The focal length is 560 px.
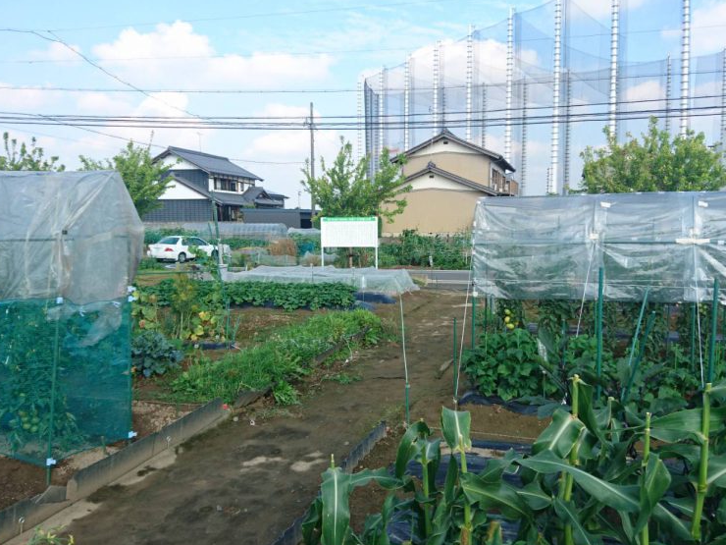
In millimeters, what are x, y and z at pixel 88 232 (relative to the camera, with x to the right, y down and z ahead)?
(-2835, -418, 5980)

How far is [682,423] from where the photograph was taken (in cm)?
226

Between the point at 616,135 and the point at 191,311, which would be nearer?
the point at 191,311

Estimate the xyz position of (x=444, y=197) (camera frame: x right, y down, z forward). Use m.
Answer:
(4.96, -4.48, 33.31)

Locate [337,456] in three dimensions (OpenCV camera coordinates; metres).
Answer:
(-0.26, 1.92, 5.87)

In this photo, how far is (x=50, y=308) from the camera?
17.4 feet

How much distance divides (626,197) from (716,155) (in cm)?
2074

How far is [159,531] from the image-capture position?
4.54 metres

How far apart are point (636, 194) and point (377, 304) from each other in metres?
8.48

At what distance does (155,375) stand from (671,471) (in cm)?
697

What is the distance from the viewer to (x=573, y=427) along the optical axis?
2.34 meters

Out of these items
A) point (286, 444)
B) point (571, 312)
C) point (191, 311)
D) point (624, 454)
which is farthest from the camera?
point (191, 311)

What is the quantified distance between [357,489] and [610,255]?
203 inches

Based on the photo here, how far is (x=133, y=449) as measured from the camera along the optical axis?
18.8 feet

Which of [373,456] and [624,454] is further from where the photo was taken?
[373,456]

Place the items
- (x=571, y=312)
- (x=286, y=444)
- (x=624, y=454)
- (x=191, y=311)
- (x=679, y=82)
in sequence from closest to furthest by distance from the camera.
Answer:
(x=624, y=454) < (x=286, y=444) < (x=571, y=312) < (x=191, y=311) < (x=679, y=82)

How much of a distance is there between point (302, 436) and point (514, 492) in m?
4.56

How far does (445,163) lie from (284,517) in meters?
32.8

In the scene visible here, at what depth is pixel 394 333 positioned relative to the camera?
1211 cm

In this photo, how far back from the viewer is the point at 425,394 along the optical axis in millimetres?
7906

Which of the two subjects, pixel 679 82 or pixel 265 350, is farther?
pixel 679 82

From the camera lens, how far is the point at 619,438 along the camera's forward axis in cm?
274

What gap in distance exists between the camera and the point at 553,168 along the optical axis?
3174 cm
